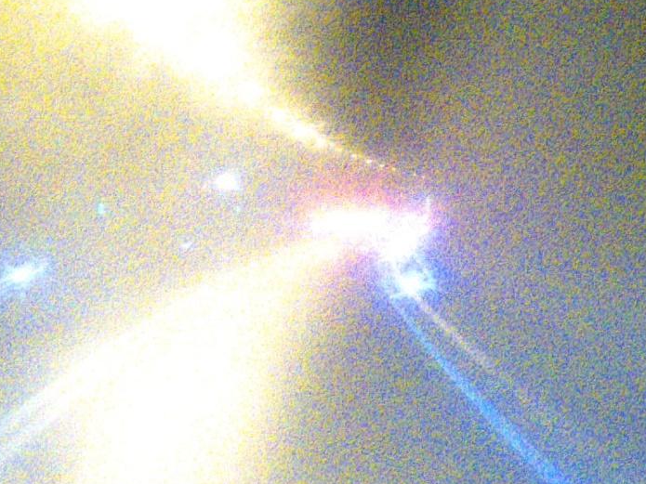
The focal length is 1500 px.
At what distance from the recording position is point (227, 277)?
33.6 metres

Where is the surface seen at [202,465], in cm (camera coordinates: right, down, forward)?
(-72, 127, 894)

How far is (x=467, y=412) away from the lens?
38.4ft

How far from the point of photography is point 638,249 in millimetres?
14784

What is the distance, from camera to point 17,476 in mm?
8592

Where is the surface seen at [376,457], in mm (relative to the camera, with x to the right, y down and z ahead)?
(341, 1308, 9596)

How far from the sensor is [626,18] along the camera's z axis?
1494 centimetres

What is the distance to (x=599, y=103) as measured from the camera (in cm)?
1679

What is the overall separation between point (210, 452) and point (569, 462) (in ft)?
7.27

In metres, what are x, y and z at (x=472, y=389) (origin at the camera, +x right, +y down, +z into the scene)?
(1.31, 1.24, 13.28)

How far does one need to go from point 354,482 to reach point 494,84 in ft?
59.0

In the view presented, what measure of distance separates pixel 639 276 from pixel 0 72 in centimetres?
2024

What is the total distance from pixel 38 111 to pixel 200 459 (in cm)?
2813

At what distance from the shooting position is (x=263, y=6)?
2765 centimetres

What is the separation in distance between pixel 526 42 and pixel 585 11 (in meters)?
4.44

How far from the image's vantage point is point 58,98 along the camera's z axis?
125ft

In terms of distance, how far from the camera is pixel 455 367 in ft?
49.4
